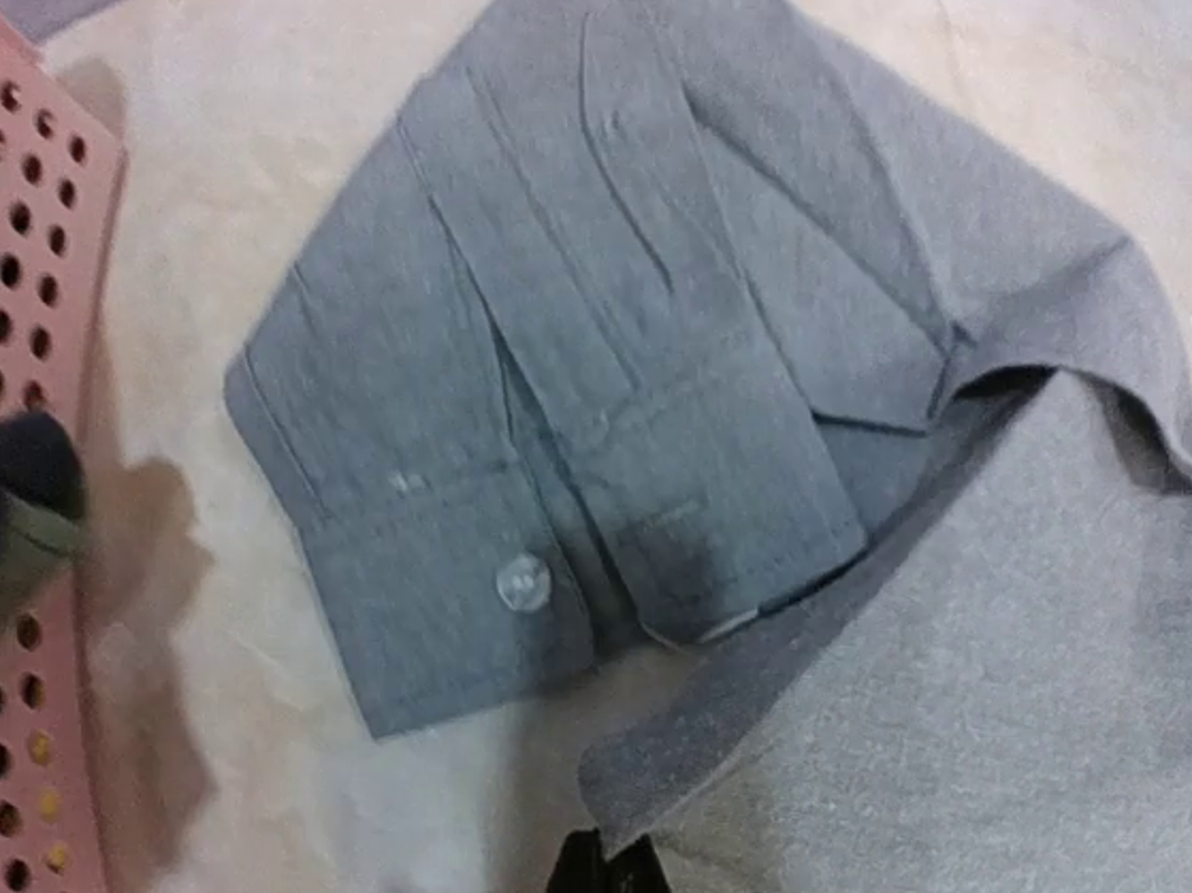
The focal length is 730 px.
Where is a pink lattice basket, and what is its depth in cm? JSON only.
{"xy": [24, 167], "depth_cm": 13.6}
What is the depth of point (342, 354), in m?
0.157
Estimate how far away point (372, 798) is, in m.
0.151
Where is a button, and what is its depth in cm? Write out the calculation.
Pixel: (521, 582)
Opposite edges: (513, 561), (537, 609)
Apparent size = sqrt((537 - 513)^2 + (609 - 561)^2) = 54 px
Real size: about 1.1 cm
Depth = focal length * real size / apparent size = 730 * 1.1 / 54 = 14.9 cm
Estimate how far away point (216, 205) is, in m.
0.173
